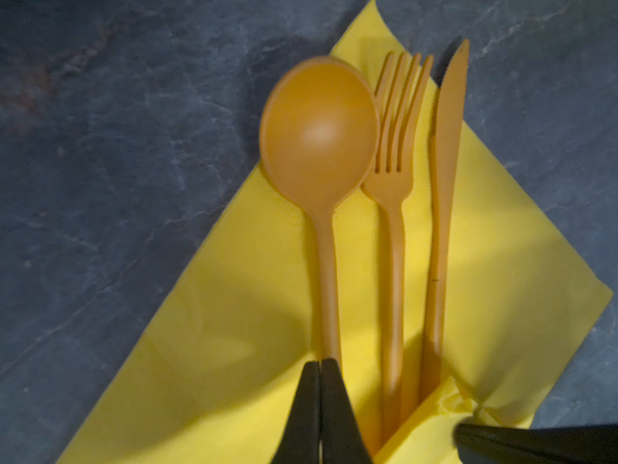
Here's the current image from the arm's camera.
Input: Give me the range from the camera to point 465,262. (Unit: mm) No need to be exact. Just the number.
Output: 122
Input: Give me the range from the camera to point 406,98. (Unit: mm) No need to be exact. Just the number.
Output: 98
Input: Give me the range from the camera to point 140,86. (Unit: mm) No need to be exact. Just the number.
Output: 82
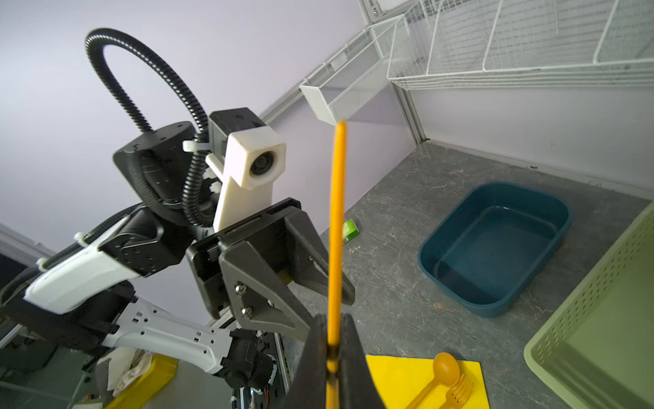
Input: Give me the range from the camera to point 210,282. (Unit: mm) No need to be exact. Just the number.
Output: 167
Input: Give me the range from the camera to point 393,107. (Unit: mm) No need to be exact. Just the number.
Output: 792
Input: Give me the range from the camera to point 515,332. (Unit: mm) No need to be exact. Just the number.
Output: 360
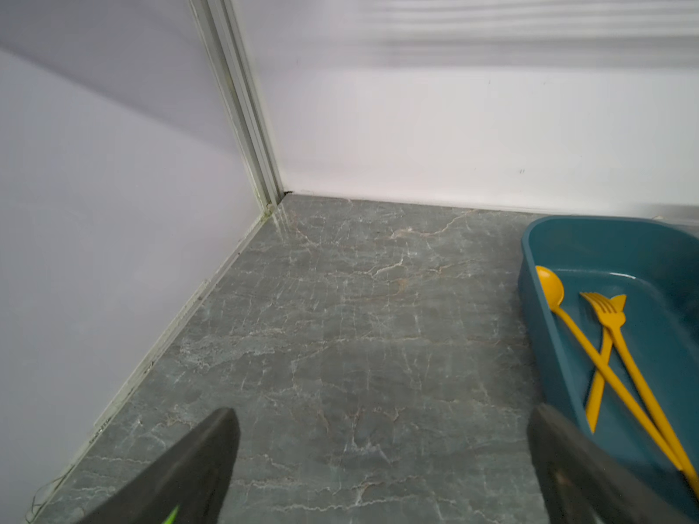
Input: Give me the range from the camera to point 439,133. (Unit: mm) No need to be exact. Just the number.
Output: 403
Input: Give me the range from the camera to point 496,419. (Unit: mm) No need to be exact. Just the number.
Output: 225
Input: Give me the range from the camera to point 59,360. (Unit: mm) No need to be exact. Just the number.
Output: 269
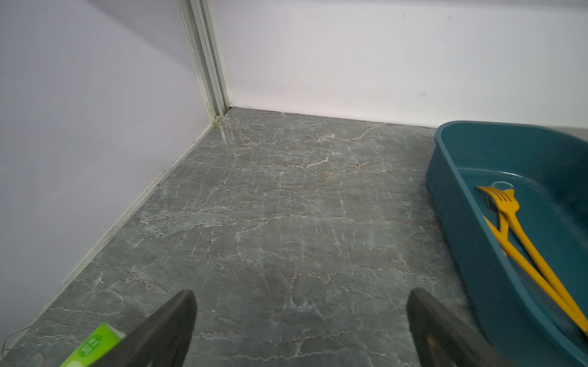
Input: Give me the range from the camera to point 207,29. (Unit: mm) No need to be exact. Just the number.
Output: 389
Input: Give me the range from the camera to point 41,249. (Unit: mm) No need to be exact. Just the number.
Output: 209
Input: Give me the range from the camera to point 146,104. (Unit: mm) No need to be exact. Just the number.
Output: 314
